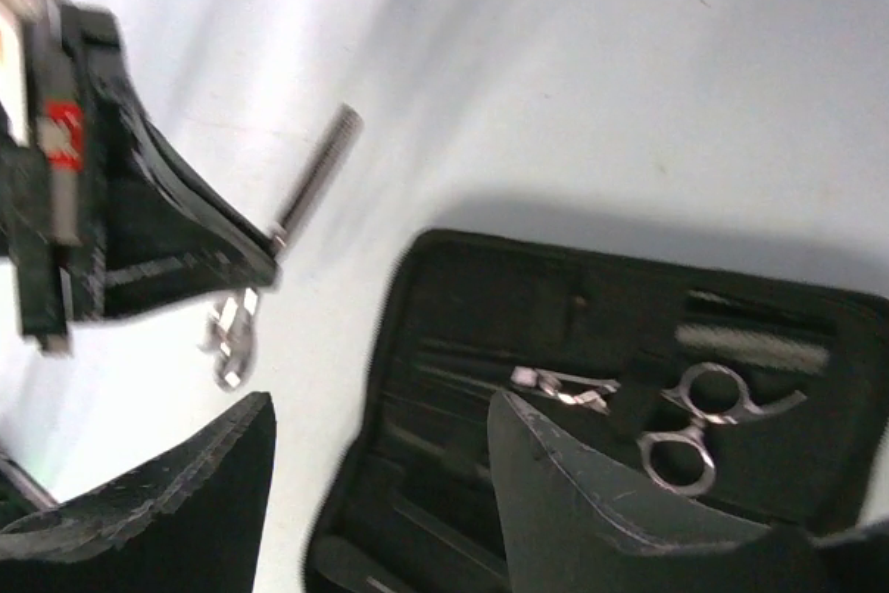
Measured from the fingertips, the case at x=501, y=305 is 6.8 inches away.
